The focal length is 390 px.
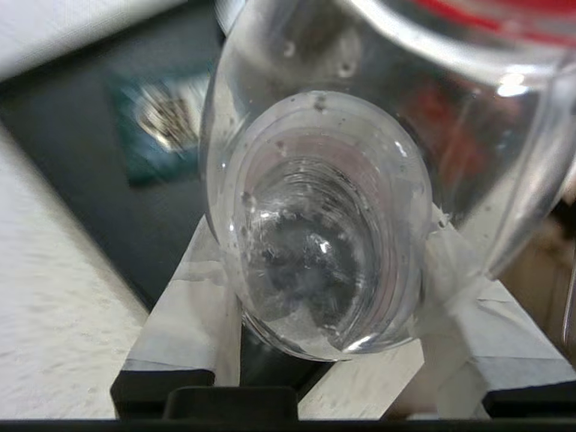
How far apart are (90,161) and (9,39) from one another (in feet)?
0.381

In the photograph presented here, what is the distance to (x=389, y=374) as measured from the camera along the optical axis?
249mm

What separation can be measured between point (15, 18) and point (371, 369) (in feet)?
1.157

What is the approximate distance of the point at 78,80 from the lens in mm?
266

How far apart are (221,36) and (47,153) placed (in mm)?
155

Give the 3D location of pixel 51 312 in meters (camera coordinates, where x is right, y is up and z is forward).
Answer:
(-0.136, -0.056, 0.219)

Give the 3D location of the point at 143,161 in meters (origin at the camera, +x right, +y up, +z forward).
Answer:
(-0.096, 0.037, 0.257)

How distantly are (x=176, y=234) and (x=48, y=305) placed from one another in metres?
0.083

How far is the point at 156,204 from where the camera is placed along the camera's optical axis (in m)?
0.251

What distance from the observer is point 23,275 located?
22.2 cm

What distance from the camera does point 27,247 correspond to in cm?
22.8

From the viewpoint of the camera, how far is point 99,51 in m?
0.275

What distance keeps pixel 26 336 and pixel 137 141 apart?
0.135 m

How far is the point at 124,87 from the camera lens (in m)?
0.272

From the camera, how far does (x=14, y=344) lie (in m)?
0.209

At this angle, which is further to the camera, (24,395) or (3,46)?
(3,46)

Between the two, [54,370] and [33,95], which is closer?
[54,370]

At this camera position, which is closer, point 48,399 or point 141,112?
point 48,399

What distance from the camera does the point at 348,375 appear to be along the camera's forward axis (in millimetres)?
242

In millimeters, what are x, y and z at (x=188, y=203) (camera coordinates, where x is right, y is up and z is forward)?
(-66, 8, 257)

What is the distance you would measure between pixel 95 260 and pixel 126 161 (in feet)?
0.222
